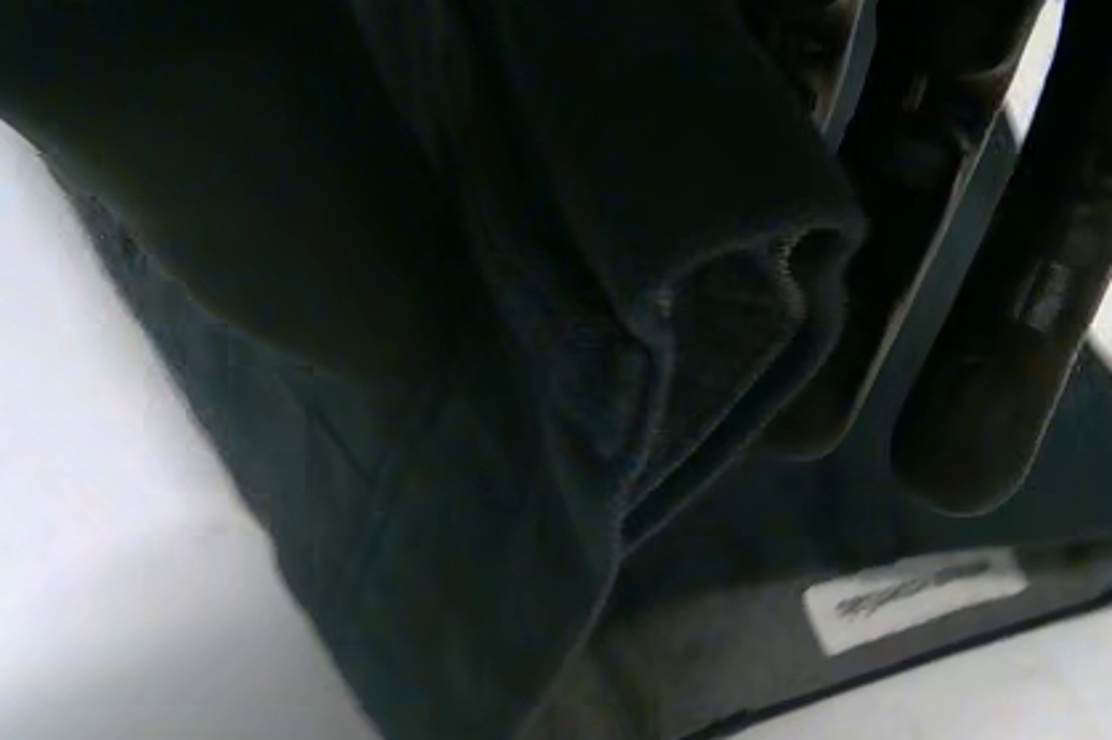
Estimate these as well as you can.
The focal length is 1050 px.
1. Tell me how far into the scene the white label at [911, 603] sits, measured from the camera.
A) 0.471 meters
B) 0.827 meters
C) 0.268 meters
C) 0.268 meters
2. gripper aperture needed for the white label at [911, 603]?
0.017 meters.
